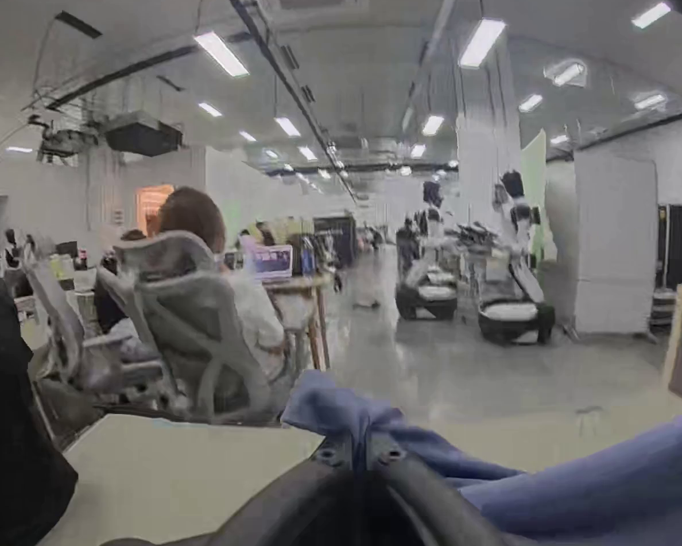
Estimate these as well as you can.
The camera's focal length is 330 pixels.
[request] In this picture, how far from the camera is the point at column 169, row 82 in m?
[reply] 5.42 meters
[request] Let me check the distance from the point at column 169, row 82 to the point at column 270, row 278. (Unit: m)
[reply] 6.16 meters
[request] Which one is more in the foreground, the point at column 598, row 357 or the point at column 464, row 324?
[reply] the point at column 598, row 357
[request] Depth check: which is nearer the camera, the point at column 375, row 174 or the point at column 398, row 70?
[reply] the point at column 398, row 70
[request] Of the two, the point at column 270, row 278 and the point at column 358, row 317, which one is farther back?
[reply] the point at column 358, row 317
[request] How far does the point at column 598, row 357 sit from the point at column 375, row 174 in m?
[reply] 5.72 meters
